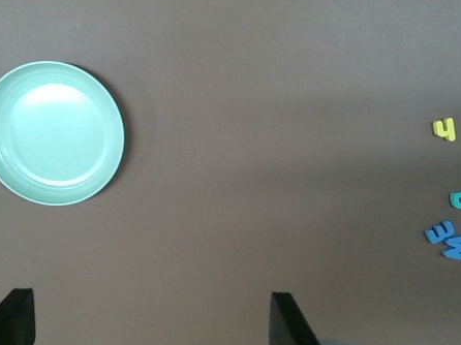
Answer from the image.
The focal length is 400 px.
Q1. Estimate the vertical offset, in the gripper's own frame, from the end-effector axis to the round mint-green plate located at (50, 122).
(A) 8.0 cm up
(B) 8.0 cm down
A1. (A)

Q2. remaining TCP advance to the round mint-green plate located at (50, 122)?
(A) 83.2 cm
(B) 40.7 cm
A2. (B)

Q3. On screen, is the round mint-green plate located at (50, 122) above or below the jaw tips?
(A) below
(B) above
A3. (B)

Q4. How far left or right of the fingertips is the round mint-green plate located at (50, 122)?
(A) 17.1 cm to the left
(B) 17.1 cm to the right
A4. (A)

